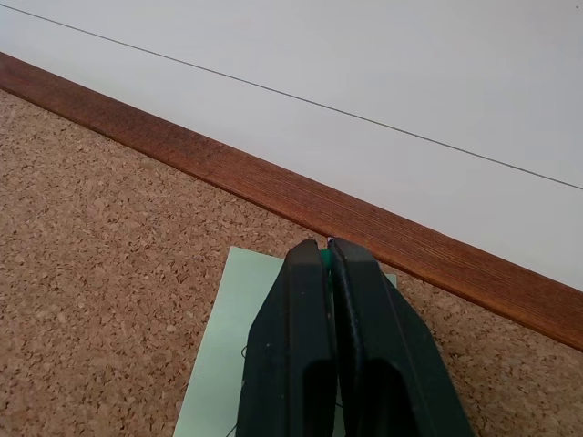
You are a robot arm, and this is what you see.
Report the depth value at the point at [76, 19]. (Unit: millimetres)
217
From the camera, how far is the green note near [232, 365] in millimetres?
91
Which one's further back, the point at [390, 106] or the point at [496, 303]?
point at [390, 106]
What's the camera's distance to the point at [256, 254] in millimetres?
110
